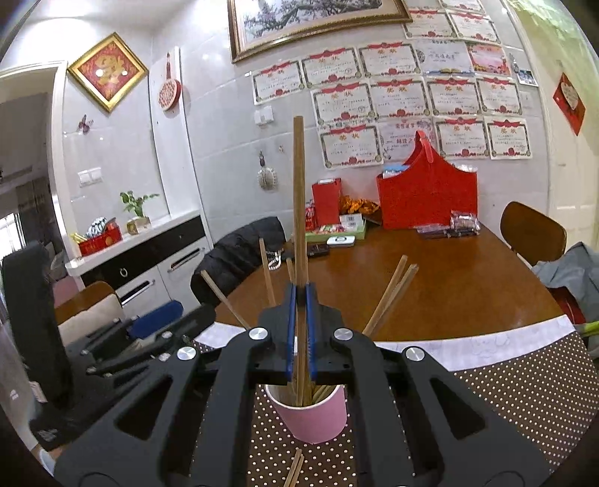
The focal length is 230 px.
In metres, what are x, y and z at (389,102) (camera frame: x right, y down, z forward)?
(0.427, -0.628, 0.919)

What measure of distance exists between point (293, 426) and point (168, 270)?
1234 millimetres

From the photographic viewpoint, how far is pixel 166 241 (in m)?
1.169

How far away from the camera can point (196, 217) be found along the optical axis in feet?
4.621

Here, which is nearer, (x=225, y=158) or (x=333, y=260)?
(x=333, y=260)

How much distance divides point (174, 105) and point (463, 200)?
1.768 metres

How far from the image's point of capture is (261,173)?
123.0 cm

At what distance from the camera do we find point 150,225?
3.679 ft

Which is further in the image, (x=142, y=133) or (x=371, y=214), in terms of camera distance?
(x=142, y=133)

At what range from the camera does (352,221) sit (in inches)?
36.54

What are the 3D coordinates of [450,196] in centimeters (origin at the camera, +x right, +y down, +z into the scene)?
(58.2, -14.5, 75.4)

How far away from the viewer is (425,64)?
786mm

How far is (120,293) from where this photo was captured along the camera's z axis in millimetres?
834

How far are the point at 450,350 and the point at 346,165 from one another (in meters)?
0.957

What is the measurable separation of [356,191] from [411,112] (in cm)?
49.2

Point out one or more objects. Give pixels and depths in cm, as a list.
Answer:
- red bag (427, 187): 78.7 cm
- brown table (449, 285): 45.3 cm
- pink cup (311, 416): 17.1 cm

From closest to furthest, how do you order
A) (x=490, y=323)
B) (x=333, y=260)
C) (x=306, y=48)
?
(x=490, y=323)
(x=333, y=260)
(x=306, y=48)

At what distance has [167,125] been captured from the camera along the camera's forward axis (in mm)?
1327
